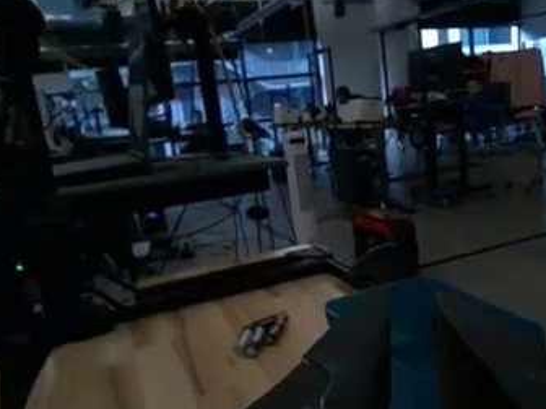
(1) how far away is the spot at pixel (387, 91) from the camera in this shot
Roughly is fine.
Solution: 5.1 meters
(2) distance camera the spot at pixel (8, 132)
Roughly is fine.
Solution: 0.5 meters
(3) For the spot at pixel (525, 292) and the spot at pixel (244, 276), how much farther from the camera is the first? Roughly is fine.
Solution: 1.8 meters
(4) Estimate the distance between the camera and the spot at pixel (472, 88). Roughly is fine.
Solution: 4.7 meters
